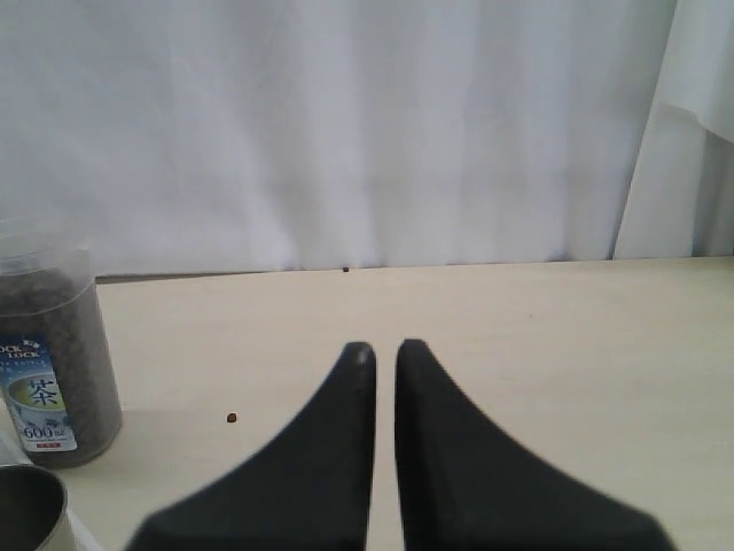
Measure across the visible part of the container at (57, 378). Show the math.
Physical size ≈ 18.1 cm
Edge pixels: (23, 218), (74, 465)
Size in the image = √((74 - 23)² + (465 - 218)²) = 252 px
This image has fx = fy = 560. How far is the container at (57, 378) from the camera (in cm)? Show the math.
Depth = focal length · physical size / size in the image = 560 · 18.1 / 252 = 40.2 cm
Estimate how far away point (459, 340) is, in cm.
56.3
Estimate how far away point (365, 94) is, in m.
0.622
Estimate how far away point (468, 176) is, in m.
0.671
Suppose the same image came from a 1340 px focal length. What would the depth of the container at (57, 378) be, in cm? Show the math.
Depth = focal length · physical size / size in the image = 1340 · 18.1 / 252 = 96.2 cm
